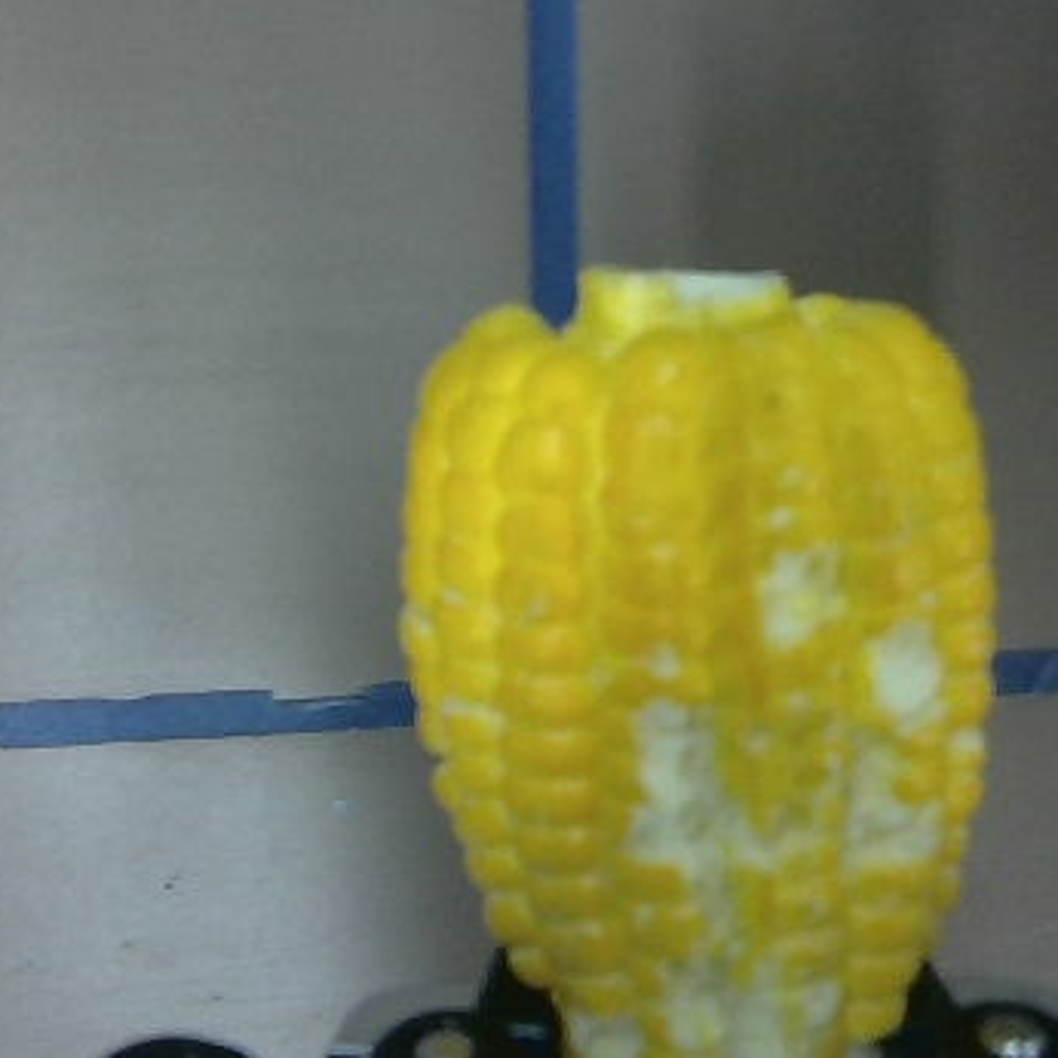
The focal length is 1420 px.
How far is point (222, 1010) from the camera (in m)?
0.336
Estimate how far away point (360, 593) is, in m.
0.323
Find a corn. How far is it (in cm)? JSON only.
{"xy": [700, 593], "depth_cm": 11.3}
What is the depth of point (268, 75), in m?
0.304
